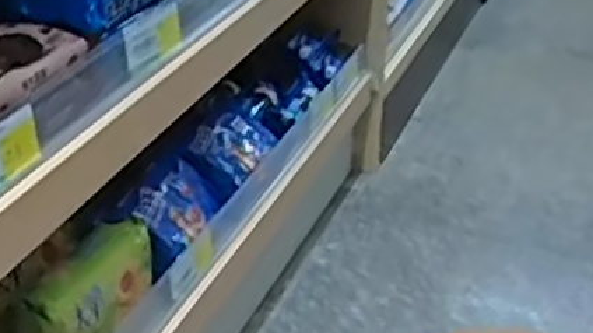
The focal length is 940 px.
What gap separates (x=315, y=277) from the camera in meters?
1.190

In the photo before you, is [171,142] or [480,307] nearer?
[171,142]

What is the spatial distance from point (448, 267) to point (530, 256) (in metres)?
0.103

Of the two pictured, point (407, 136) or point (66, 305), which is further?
point (407, 136)

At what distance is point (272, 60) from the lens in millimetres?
1163

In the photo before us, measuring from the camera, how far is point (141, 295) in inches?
30.65

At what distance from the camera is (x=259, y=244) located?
51.01 inches

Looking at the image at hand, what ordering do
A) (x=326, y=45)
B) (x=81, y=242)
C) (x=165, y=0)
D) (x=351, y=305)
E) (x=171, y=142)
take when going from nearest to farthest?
(x=165, y=0) → (x=81, y=242) → (x=171, y=142) → (x=351, y=305) → (x=326, y=45)

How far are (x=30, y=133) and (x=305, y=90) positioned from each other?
2.098 feet

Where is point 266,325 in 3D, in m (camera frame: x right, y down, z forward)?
(-0.035, 0.183, 1.084)

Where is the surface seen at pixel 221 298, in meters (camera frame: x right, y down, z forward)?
(-0.100, 0.177, 1.256)

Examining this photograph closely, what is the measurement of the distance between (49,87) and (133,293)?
0.766 feet

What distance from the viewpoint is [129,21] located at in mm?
672

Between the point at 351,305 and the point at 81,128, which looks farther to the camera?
the point at 351,305

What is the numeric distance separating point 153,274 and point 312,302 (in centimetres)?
36.1

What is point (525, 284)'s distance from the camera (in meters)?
1.166

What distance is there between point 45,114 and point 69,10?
0.078 meters

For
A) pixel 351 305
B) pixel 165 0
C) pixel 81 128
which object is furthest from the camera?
pixel 351 305

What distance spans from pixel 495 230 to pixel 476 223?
0.084 ft

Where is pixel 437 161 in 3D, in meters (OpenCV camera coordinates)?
(0.219, -0.008, 1.479)

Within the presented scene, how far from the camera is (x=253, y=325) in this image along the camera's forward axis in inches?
43.80

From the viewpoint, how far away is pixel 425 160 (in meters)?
1.469

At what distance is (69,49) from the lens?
23.62 inches
